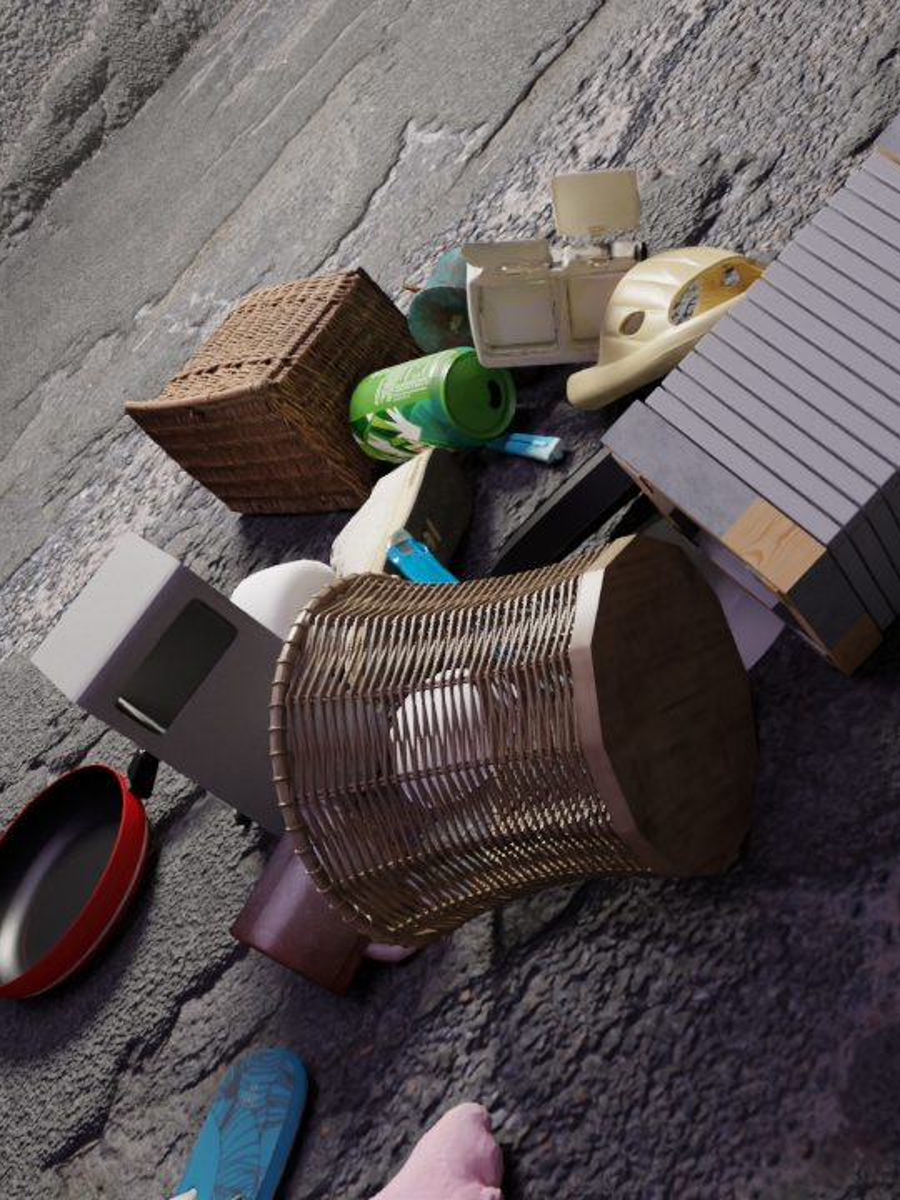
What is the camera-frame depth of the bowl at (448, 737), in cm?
107.7
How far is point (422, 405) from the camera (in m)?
1.252
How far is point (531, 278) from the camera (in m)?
1.121
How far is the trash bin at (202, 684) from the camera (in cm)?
110.8
